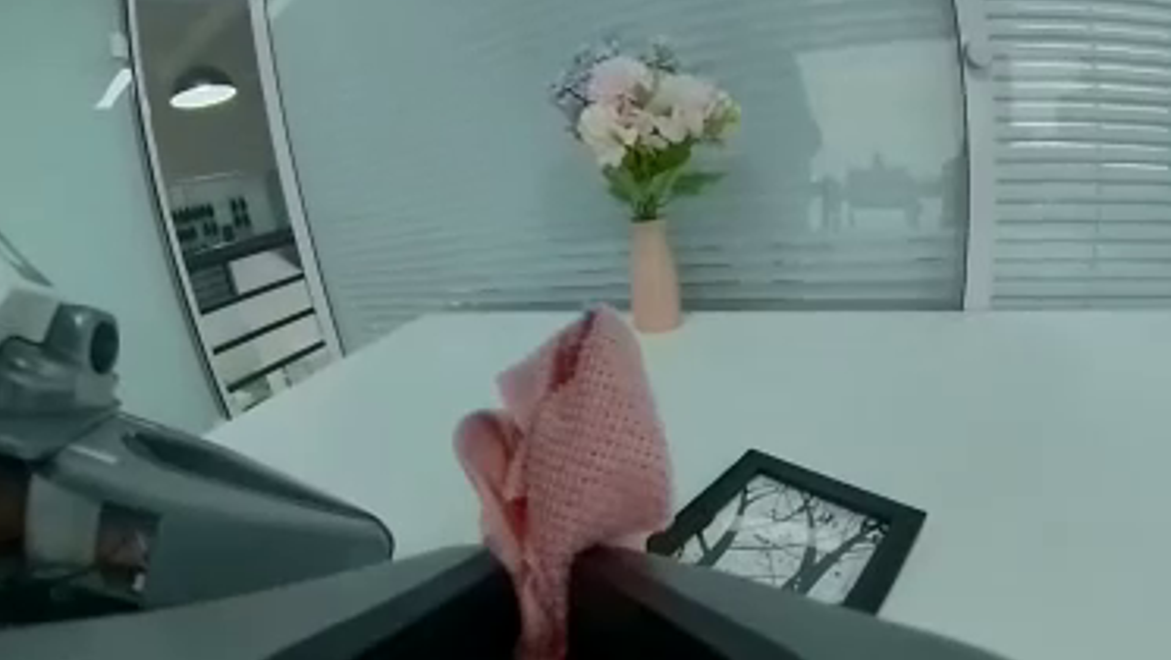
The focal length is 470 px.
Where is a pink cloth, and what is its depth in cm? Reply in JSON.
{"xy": [563, 451], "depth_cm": 10.3}
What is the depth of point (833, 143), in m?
0.46
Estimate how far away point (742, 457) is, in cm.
27.9
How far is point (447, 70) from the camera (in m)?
0.65
